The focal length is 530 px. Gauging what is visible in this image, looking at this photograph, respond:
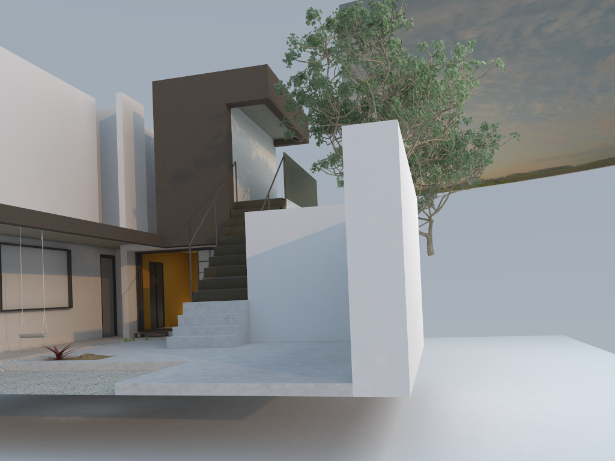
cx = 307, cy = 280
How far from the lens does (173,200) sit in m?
11.8

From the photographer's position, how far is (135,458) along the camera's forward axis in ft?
17.1

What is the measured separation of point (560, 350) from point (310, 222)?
7.23 metres

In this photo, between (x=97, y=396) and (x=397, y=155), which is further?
(x=97, y=396)

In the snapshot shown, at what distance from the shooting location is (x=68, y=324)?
1158 cm

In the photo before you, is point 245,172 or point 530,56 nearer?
point 245,172

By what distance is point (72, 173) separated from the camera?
11.9 metres

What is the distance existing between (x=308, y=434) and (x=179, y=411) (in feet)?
7.54

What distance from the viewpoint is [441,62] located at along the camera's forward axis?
910 cm

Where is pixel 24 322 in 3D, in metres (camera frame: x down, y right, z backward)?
(0.82, -5.52, -10.36)

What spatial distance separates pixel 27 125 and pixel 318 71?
5.96m

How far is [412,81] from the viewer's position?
927cm

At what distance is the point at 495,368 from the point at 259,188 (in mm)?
7155

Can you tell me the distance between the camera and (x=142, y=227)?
1315 centimetres

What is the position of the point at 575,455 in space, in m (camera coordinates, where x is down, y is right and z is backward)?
(1.57, 2.41, -4.76)

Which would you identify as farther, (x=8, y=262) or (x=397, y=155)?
(x=8, y=262)

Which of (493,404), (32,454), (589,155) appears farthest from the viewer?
(589,155)

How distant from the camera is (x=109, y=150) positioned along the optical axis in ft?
44.3

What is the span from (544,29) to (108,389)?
807 inches

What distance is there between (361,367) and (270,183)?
34.7 ft

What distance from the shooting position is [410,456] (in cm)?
491

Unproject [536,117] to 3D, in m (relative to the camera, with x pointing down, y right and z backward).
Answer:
(-6.06, 8.49, -19.69)

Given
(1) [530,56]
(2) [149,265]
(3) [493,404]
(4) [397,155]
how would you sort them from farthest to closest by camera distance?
(1) [530,56], (2) [149,265], (3) [493,404], (4) [397,155]
